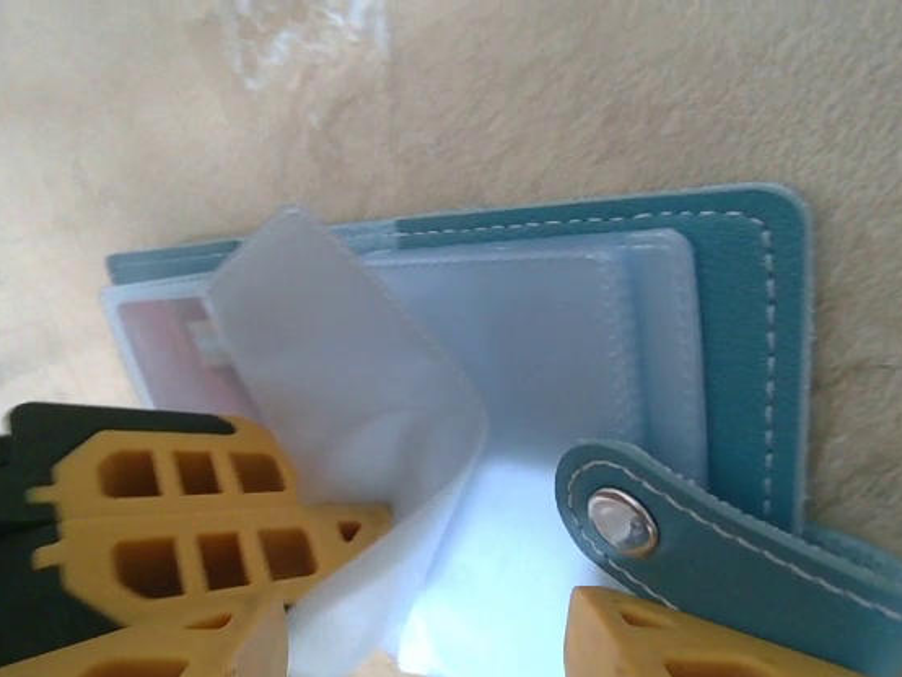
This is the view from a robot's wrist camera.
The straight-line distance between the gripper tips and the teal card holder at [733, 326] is 6 centimetres.
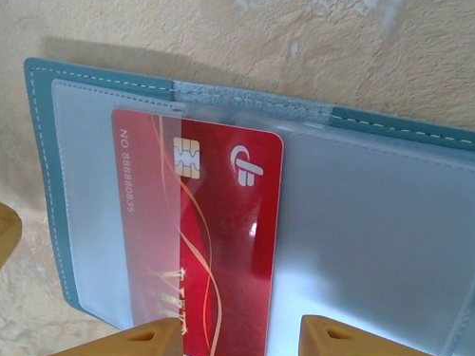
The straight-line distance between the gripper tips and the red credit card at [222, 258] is 2 centimetres.
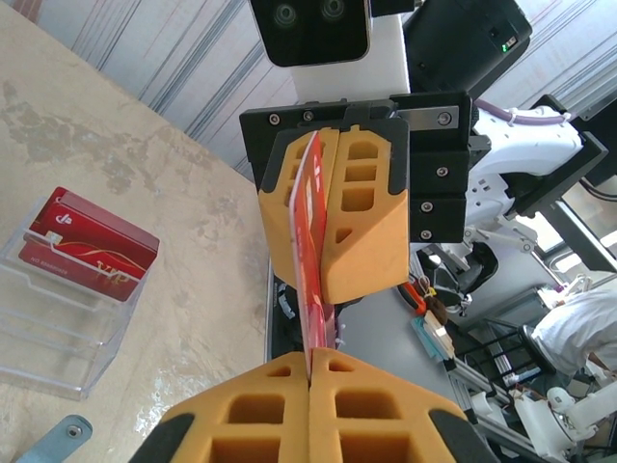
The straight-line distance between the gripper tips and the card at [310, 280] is 2 centimetres.
